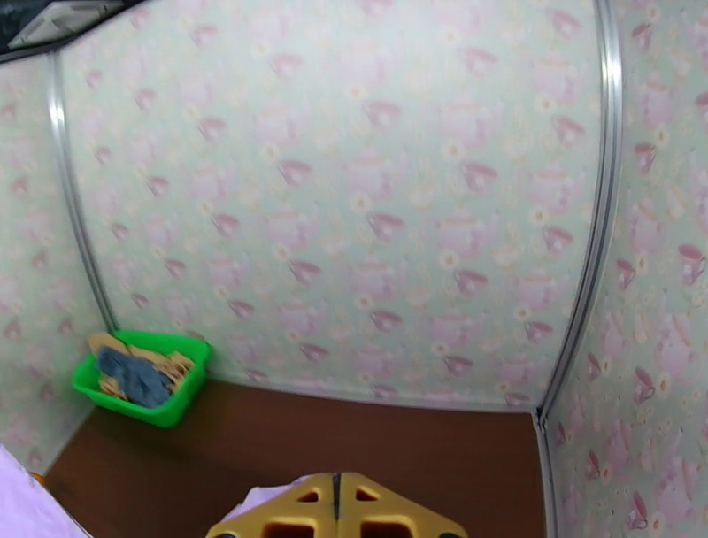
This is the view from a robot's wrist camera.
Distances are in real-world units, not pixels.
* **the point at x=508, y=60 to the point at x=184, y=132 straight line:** 0.620m
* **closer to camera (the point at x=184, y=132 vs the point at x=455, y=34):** the point at x=455, y=34
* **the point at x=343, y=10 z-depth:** 0.479m
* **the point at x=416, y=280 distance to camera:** 0.706m
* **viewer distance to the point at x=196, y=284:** 0.834m
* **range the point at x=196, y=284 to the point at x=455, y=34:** 0.758m
